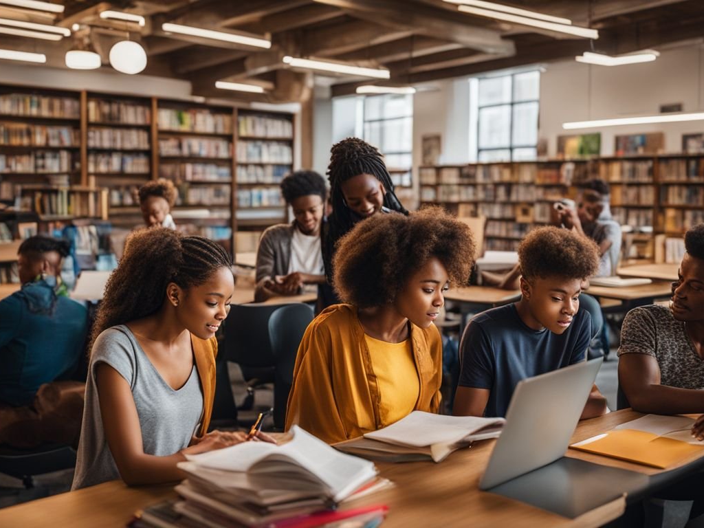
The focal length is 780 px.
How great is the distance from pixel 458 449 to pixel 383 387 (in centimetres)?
34

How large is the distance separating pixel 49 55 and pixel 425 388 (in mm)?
8816

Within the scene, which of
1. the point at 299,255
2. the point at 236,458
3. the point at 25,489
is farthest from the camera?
the point at 299,255

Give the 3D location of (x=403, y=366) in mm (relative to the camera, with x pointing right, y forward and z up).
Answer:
(133, 2004, -264)

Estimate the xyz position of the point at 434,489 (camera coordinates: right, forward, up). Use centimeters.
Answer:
(15, 142, -41)

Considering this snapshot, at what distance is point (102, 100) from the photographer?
33.2ft

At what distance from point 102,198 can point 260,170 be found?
3235mm

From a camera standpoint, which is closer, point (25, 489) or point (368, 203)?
point (368, 203)

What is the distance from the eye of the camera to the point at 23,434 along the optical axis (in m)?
2.69

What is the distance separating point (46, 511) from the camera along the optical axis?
1.31 metres

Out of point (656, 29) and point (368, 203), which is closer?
point (368, 203)

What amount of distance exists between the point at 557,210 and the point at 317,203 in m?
1.70

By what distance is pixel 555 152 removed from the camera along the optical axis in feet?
38.9

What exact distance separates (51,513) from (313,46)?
9086 mm

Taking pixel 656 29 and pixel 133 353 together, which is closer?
pixel 133 353

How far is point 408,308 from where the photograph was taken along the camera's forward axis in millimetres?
1915

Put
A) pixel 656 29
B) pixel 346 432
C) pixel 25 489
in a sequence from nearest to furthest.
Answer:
pixel 346 432 → pixel 25 489 → pixel 656 29

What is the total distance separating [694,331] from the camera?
2.15 m

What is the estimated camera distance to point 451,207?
12.6m

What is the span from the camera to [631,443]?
1718 mm

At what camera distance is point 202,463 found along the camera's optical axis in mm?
1237

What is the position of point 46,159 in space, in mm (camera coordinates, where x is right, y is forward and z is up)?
(-3784, 9594, 1298)

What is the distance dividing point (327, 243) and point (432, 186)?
9.74 metres
